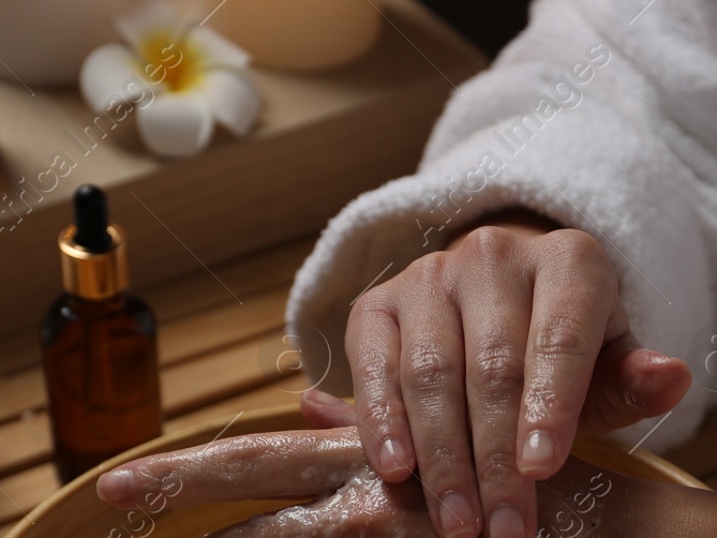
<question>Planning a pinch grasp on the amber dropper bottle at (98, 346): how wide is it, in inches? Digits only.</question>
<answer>1.6</answer>
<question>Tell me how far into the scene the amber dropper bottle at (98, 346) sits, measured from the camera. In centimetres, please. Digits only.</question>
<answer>83.3</answer>
